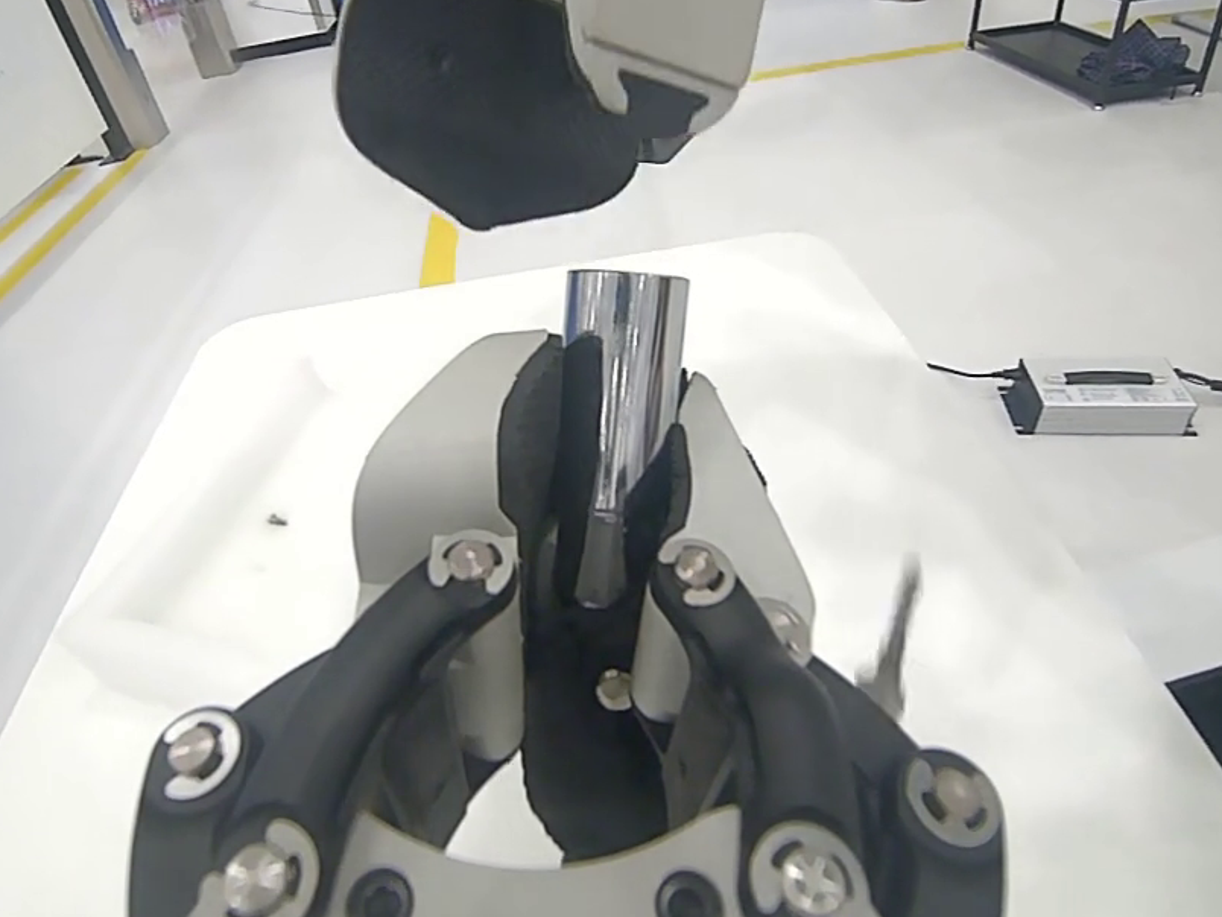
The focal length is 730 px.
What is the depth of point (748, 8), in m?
0.096
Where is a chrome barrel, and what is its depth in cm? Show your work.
Position in the image: (622, 402)
Edge pixels: (604, 607), (628, 271)
Size in pixels = √((628 - 604)² + (607 - 271)²) = 337 px
Physical size ≈ 4.9 cm
Depth = focal length × physical size / size in pixels = 730 × 4.9 / 337 = 10.6 cm
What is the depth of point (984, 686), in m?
0.335
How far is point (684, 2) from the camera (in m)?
0.093
